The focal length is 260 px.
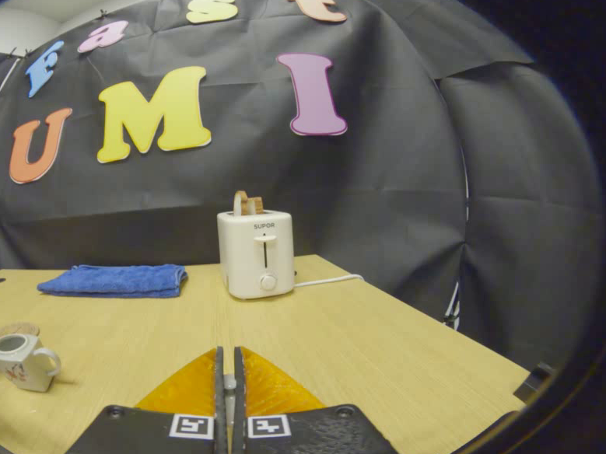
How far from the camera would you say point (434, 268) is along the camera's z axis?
0.754 meters

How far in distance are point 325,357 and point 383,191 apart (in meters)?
0.593

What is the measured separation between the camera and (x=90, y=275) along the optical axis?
45.7 cm

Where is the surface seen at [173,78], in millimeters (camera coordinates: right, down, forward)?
(-351, -555, 614)

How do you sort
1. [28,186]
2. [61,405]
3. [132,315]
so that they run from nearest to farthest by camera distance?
[61,405] < [132,315] < [28,186]

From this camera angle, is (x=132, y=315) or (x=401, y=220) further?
(x=401, y=220)

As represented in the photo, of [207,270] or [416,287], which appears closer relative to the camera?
[207,270]

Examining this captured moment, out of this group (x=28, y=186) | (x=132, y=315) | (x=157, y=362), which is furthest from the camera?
(x=28, y=186)

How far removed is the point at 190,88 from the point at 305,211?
55.1 centimetres

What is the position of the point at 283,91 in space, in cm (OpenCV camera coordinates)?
(-2.3, -45.3, 66.5)

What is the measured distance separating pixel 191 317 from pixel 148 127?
2.088ft

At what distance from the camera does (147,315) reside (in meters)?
0.349

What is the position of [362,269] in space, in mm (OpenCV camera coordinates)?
(186, 136, 758)

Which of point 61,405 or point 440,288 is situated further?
point 440,288

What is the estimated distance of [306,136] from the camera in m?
0.694

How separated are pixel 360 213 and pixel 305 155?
23.9cm

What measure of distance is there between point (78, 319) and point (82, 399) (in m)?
0.243

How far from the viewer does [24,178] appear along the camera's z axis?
48.4cm

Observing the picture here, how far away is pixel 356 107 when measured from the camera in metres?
0.700

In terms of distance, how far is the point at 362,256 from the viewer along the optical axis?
755 mm

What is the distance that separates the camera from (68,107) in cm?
53.6

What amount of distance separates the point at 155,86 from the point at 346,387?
0.939 m

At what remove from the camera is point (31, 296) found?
1.049 ft
